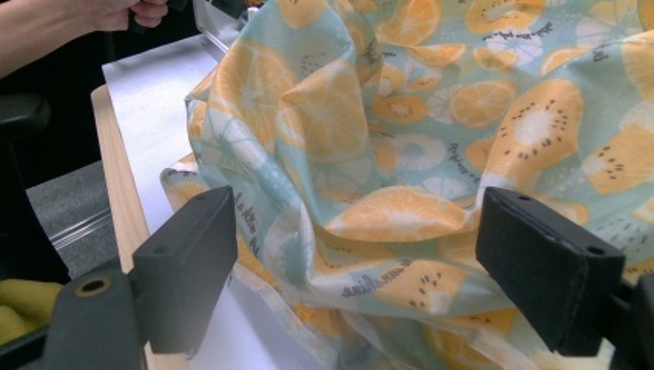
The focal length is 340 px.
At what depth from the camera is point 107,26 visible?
403 millimetres

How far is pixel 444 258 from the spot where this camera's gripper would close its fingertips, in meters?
0.036

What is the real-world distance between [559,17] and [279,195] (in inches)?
8.38

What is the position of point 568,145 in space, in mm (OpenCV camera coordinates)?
(85, -14, 117)

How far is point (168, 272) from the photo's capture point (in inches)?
2.52

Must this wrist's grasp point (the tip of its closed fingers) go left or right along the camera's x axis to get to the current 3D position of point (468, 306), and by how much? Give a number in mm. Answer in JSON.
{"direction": "right", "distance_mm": 32}

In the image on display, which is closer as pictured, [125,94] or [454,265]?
[454,265]

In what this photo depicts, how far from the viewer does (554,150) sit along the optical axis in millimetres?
116

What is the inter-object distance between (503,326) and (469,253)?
0.088ft

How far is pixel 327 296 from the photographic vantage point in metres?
0.100

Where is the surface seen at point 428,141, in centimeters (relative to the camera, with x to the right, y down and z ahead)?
(7.2, -3.1, 23.8)

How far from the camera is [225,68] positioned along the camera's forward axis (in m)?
0.135

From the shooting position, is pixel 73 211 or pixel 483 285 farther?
pixel 73 211

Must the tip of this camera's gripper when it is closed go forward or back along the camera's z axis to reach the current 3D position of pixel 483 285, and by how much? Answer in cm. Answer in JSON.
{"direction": "back", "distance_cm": 2.4}

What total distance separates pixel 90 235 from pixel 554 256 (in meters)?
1.551

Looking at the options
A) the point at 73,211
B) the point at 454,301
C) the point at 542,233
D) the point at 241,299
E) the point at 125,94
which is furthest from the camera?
the point at 73,211

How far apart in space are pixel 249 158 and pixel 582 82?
0.121m

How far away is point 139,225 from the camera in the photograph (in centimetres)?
25.5

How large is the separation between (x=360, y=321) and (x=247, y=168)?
7.7cm

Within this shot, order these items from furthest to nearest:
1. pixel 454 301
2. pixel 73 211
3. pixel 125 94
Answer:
pixel 73 211, pixel 125 94, pixel 454 301

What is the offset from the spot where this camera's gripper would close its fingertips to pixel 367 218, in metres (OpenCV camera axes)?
(0.005, 0.004, -0.002)

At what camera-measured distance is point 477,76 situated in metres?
0.240

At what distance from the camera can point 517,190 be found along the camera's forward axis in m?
0.114

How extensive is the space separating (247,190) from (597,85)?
0.420 ft

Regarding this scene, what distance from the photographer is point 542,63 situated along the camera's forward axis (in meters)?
0.218

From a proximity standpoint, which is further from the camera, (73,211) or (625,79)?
(73,211)

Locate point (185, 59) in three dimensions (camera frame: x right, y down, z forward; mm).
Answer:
(-193, -172, 459)
